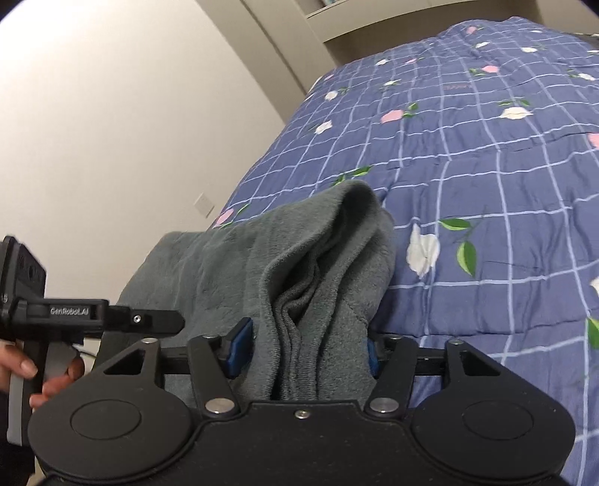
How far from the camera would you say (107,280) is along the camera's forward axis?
906 mm

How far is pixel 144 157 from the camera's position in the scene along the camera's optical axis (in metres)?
1.05

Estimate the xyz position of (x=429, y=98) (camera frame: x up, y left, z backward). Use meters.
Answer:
(0.296, -0.234, -0.422)

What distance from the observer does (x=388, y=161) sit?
351 mm

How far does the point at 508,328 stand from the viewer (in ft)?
0.51

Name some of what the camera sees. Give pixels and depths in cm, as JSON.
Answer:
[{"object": "bedspread", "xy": [486, 149], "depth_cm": 27.3}]

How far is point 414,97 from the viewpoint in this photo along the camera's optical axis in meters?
0.45

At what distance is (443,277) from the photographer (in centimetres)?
20.8

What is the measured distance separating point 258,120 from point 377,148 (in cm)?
152.1

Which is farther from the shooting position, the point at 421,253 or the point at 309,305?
the point at 421,253

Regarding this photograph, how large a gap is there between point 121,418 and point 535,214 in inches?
11.92

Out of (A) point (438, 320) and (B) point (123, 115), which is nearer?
(A) point (438, 320)

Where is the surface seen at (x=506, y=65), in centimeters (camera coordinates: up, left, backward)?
(42.3, -44.5, -37.8)

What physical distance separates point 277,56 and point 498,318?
6.147 feet

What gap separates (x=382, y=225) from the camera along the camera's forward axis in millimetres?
161

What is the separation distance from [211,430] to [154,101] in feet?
4.82

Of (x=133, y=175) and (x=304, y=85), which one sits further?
(x=304, y=85)

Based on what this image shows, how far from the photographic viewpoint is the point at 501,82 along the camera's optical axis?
0.35m
